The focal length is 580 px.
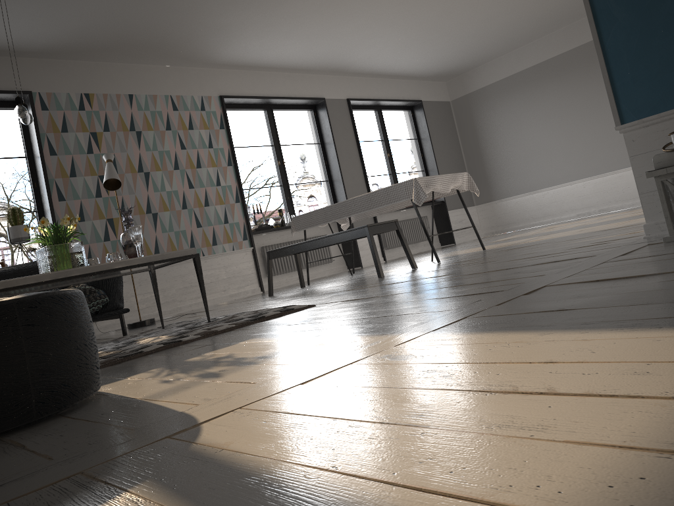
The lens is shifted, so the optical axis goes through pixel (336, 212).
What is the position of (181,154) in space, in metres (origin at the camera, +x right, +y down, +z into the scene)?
(-1.90, -0.71, 7.10)

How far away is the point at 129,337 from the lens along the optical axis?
409 centimetres

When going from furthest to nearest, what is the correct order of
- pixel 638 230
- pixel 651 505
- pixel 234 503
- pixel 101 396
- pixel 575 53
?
pixel 575 53 → pixel 638 230 → pixel 101 396 → pixel 234 503 → pixel 651 505

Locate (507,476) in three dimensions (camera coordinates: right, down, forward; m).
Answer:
(0.18, 0.27, 0.61)

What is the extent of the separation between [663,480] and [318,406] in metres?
0.64

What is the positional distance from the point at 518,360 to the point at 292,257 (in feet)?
23.3

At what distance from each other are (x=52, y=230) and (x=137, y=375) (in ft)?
6.03

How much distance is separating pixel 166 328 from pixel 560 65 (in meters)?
7.72

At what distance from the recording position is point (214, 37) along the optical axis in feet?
22.0

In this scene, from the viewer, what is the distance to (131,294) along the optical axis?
6.37 meters

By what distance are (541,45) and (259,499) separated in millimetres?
9976

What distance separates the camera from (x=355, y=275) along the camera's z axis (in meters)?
6.38

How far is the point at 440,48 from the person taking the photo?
891 cm

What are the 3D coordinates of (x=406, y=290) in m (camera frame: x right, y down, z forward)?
(0.36, 0.41, 3.05)

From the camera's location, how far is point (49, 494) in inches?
35.5

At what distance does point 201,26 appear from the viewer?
631 centimetres

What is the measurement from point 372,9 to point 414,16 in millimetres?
771

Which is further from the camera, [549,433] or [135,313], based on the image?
[135,313]

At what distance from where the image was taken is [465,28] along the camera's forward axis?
8241mm

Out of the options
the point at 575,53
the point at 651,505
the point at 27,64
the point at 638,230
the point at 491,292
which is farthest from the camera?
the point at 575,53

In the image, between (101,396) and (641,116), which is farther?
(641,116)

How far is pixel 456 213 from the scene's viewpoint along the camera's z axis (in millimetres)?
10408

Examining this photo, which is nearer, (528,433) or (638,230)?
(528,433)
